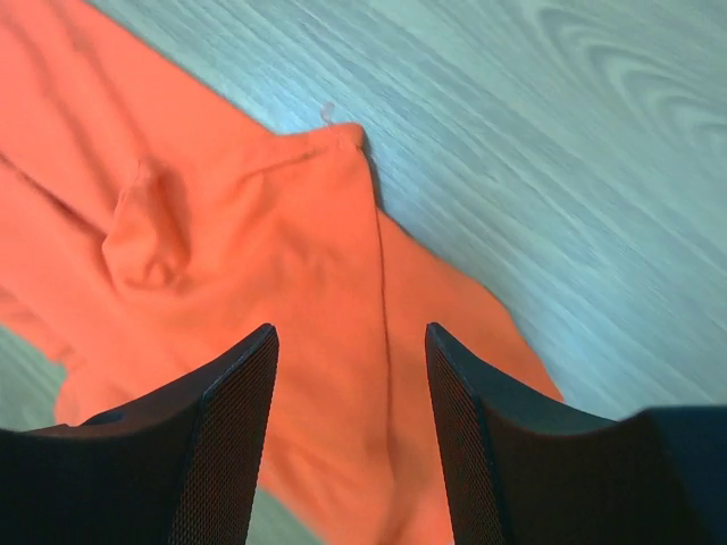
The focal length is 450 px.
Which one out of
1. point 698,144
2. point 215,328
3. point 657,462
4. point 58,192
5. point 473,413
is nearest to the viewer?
point 657,462

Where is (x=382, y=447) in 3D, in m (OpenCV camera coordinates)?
(0.009, 0.092, 0.239)

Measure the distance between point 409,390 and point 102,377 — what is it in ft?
0.603

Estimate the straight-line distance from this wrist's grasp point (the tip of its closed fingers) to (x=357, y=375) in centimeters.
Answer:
10.1

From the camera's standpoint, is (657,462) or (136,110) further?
(136,110)

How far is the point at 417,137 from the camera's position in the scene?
23.6 centimetres

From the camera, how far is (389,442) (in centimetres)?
24.4

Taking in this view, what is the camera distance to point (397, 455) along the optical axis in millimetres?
246

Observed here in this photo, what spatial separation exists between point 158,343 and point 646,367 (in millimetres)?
261

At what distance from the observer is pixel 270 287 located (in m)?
0.257

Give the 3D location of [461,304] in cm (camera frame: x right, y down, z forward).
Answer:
(5.0, 1.5, 23.4)

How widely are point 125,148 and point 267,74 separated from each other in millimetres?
101

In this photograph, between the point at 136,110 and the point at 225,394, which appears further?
the point at 136,110

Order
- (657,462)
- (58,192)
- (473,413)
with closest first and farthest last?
(657,462), (473,413), (58,192)

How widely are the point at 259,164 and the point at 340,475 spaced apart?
17.7 cm

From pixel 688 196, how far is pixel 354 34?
18.6cm

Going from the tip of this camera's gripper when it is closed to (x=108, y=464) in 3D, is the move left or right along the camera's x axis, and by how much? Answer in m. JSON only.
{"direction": "left", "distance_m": 0.026}

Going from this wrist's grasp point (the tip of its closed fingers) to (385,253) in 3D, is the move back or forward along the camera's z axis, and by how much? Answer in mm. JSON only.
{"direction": "forward", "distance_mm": 93}

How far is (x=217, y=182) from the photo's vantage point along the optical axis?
0.261 metres

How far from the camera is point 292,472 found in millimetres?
244

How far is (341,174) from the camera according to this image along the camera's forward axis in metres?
0.243

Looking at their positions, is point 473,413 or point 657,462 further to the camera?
point 473,413

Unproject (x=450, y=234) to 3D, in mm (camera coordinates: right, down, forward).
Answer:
(44, -22, 235)

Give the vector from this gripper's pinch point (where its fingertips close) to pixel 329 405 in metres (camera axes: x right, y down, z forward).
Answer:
(-0.014, 0.050, 0.090)

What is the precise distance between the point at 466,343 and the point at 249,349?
14.3 cm

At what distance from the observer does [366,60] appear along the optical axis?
239 mm

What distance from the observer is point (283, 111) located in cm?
25.2
